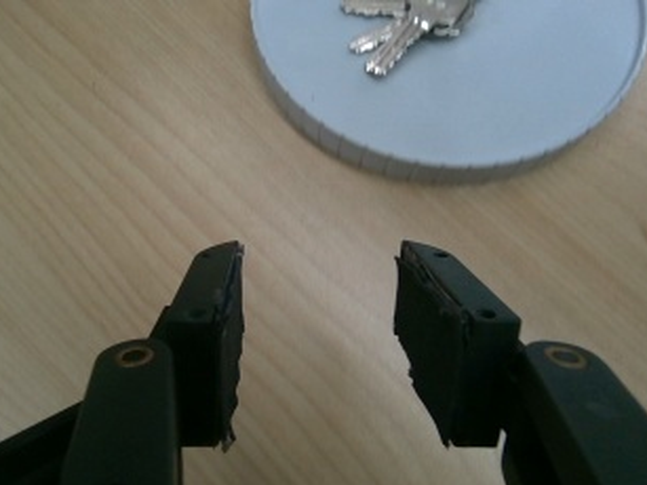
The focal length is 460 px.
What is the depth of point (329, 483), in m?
0.157
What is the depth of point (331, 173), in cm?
19.1
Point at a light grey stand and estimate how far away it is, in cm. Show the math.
Position in the image: (511, 117)
Opposite edges: (270, 90), (629, 90)
Size in pixels = 629 − 270 = 359 px
True size ≈ 14.4 cm
Depth = focal length × true size / size in pixels = 460 × 14.4 / 359 = 18.5 cm
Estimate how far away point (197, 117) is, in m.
0.202
